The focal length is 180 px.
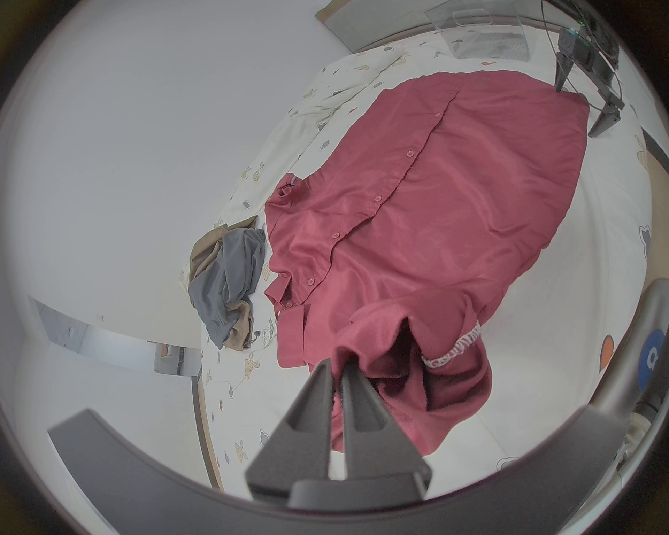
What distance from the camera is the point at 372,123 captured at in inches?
13.51

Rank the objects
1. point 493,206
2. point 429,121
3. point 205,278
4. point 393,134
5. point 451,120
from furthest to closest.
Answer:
point 205,278
point 393,134
point 429,121
point 451,120
point 493,206

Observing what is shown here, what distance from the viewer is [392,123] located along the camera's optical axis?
29.9 centimetres

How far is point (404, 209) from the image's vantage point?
230 millimetres

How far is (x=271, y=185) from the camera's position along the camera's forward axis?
0.657 m

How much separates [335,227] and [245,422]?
1.662 ft

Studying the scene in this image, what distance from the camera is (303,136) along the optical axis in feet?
1.867

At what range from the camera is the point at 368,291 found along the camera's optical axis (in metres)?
0.213

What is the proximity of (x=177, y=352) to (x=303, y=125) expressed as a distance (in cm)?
531.9

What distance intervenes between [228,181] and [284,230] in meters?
0.888

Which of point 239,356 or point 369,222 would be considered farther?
point 239,356

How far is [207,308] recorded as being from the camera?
41.5cm

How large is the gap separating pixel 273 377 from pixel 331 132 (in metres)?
0.674

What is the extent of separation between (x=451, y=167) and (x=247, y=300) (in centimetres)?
54.0

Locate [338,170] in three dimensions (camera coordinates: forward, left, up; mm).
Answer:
(367, -8, 213)

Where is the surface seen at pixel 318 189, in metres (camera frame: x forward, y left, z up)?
(0.392, 0.037, 0.179)

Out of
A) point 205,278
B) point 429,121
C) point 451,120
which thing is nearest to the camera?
point 451,120

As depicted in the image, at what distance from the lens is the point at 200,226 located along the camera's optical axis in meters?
1.010

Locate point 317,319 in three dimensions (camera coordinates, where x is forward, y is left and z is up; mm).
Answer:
(248, 24, -72)

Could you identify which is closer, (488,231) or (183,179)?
(488,231)

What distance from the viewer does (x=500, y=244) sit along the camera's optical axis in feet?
0.449

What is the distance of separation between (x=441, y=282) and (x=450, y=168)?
0.514 ft

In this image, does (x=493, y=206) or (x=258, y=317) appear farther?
(x=258, y=317)
